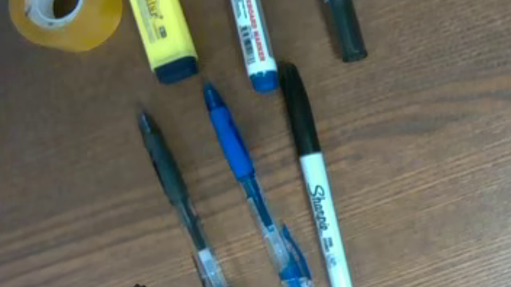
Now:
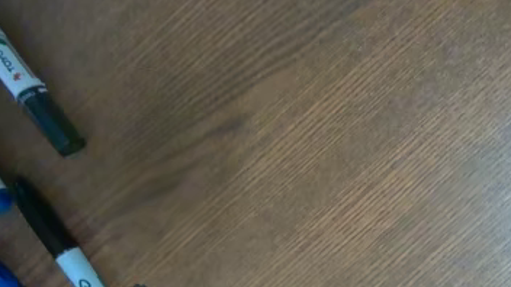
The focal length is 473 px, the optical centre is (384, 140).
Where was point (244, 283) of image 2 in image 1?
[462, 248]
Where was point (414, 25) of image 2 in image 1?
out of view
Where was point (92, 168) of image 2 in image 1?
[359, 83]
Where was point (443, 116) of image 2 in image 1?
out of view
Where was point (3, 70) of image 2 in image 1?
out of view
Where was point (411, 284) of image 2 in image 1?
out of view
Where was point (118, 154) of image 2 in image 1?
[389, 79]
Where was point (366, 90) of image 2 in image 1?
out of view
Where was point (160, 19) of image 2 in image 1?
out of view
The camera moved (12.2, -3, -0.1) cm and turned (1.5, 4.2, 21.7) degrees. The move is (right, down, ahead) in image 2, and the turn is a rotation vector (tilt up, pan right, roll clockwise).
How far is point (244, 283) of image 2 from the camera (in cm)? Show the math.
Match in image 1: (462, 248)
Lens distortion: small
With the camera's turn undone = (462, 248) rotated by (-1.5, -4.2, -21.7) degrees = (464, 230)
Disparity in x = 464 - 244 = 220 px
Pixels from centre = 464 - 384 = 80 px
Depth = (focal length * move right - pixels from centre * move ahead) / disparity = (473 * 12.2 - 80 * (-0.1)) / 220 = (5770.6 - (-8)) / 220 = 5778.6 / 220 = 26.3 cm
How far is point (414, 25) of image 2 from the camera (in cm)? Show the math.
Match in image 1: out of view, so can't triangulate
Depth by eye: about 26.3 cm
